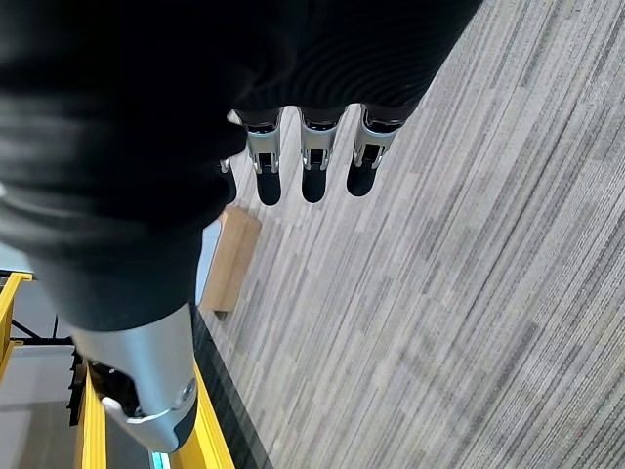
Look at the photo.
what depth is the surface at [576, 130] at
(in centimeters) Roughly is fine. Say it as you would aloud.
Answer: Forty-four centimetres
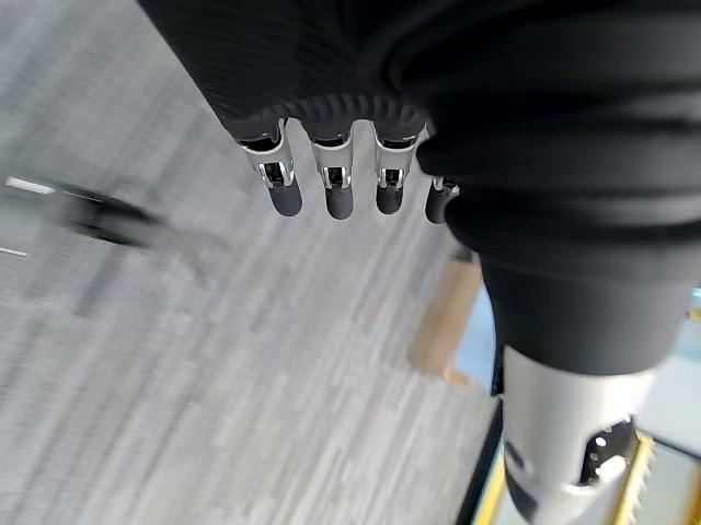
what depth is the surface at [587, 343] at
(in centimeters) Roughly is fine. Say it as you would aloud.
Answer: Six centimetres
